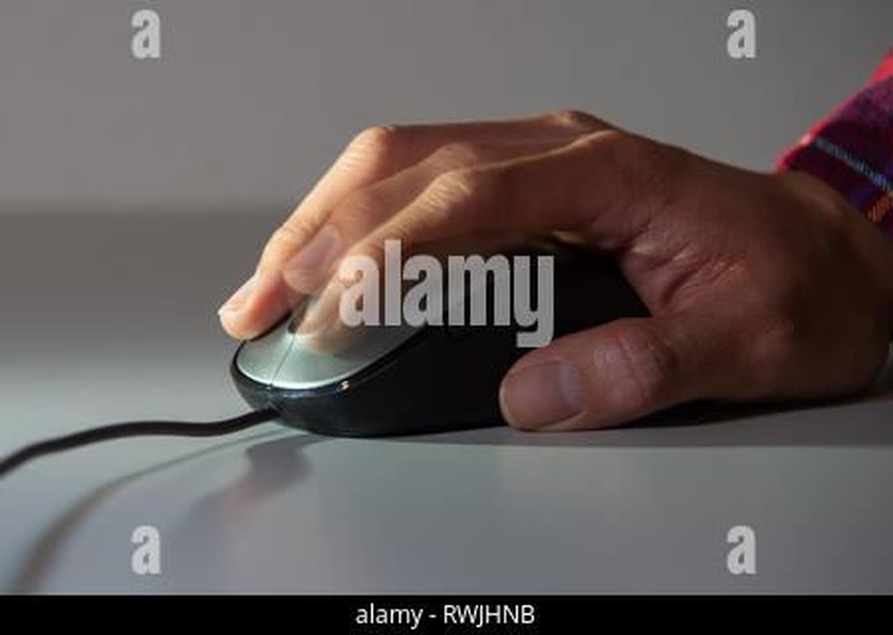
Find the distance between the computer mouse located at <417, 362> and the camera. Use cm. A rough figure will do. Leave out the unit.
44
